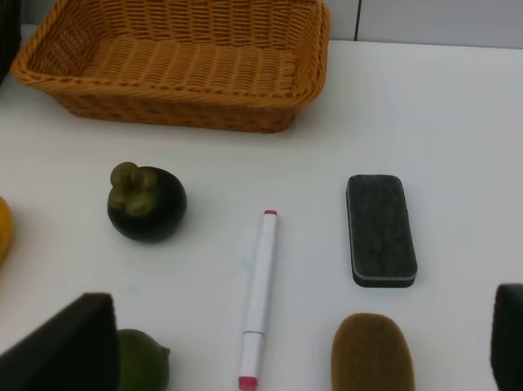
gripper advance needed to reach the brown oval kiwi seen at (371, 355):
18.0 centimeters
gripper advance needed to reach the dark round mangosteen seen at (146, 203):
28.0 centimeters
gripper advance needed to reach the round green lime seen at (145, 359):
16.6 centimeters
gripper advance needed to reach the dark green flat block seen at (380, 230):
29.9 centimeters
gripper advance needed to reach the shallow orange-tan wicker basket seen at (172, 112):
41.2 centimeters
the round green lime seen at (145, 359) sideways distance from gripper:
left by 9.1 centimeters
